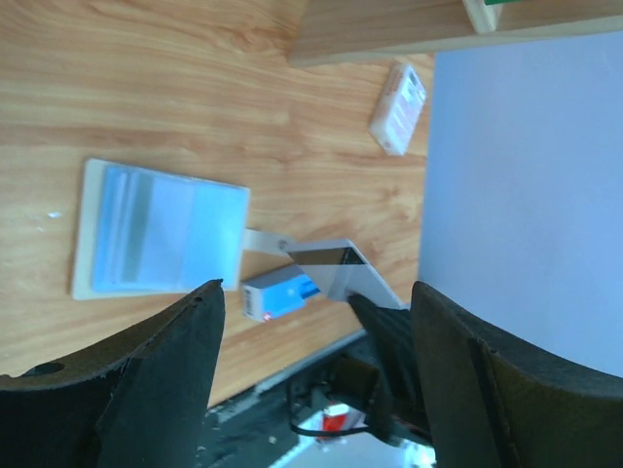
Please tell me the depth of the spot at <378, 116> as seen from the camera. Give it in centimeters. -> 57.3
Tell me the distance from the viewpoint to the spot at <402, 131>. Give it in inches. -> 23.5
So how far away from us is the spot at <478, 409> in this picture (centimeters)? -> 8.4
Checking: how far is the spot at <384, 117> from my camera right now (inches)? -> 22.3
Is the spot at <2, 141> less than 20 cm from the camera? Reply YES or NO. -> NO.
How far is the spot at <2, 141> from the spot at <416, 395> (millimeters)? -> 305
